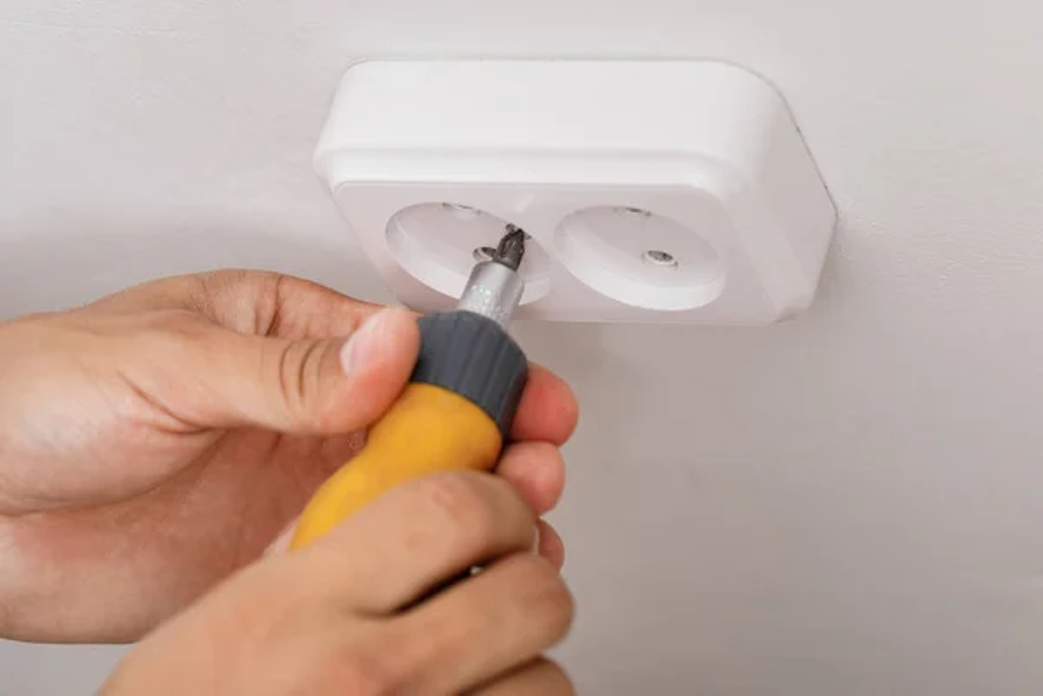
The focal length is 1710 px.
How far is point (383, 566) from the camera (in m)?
0.335
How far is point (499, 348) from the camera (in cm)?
36.1
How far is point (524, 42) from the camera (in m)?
0.359
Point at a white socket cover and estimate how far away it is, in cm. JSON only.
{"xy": [581, 185], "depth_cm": 34.8}
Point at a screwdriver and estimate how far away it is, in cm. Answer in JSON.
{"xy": [440, 399], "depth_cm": 35.7}
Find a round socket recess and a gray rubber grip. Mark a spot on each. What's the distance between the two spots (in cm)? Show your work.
Round socket recess: at (640, 258), depth ≈ 38.4 cm
Gray rubber grip: at (473, 362), depth ≈ 35.9 cm
Gap in the image plane ≈ 4.3 cm
Depth gap = 38.4 - 35.9 = 2.5 cm
Total distance = √(gap in the image plane² + depth gap²) = √(4.3² + 2.5²) = 5.0 cm
